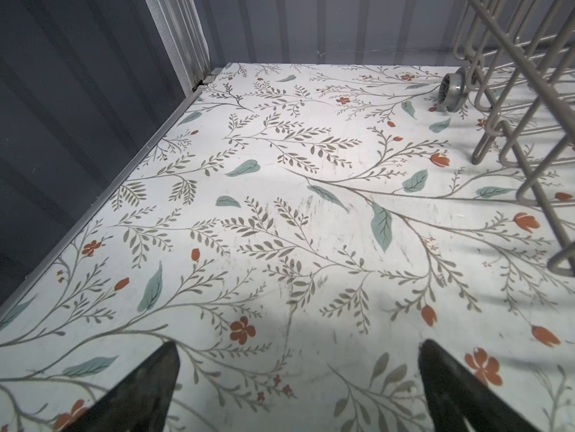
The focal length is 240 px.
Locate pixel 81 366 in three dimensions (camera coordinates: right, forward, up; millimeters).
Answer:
(-116, 142, -80)

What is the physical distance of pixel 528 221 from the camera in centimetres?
16.1

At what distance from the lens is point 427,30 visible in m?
0.309

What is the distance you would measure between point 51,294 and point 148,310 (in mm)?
75

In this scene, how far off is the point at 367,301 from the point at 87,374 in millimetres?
163

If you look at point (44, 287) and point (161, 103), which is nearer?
point (44, 287)

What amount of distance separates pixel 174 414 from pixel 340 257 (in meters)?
0.120

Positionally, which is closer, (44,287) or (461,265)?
(461,265)

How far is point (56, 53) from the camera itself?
0.245 metres

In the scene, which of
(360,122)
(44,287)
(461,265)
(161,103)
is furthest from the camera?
(161,103)

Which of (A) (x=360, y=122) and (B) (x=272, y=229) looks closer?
(B) (x=272, y=229)

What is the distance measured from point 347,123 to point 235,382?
9.10 inches

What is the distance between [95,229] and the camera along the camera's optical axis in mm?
204

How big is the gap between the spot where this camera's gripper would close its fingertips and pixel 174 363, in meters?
0.047

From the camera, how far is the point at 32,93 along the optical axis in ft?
0.760

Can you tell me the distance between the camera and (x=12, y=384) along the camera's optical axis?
141mm

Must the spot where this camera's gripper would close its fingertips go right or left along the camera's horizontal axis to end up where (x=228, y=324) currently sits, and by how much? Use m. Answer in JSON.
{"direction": "left", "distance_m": 0.039}

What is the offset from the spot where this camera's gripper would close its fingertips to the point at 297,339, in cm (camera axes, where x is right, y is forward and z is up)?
(0.2, 4.2, -1.4)

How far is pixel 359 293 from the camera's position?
0.481 feet

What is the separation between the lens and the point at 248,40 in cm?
38.1

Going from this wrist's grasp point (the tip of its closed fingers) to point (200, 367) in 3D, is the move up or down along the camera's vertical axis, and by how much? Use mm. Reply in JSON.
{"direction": "down", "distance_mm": 26}

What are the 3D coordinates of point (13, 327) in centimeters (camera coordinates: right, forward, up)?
(-17.4, 16.2, -6.6)

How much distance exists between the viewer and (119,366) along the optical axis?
0.140 m

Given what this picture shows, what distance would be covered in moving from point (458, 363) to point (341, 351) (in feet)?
0.210

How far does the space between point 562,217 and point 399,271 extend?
125 millimetres

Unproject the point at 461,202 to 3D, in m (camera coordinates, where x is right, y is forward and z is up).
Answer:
(0.132, 0.177, 0.009)

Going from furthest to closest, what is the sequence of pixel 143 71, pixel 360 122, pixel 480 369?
pixel 143 71
pixel 360 122
pixel 480 369
